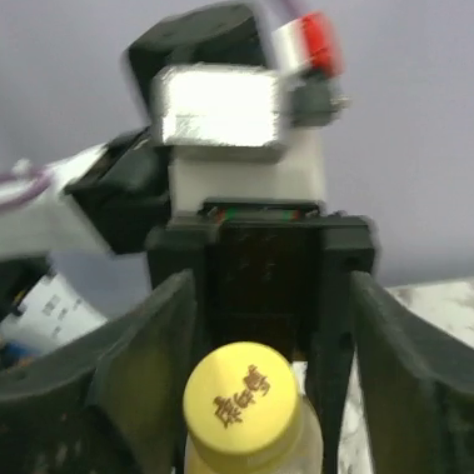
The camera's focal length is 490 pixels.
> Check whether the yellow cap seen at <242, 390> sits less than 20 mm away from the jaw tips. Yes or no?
no
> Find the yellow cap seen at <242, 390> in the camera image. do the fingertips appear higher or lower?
higher
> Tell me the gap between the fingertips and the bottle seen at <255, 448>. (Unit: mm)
53 mm
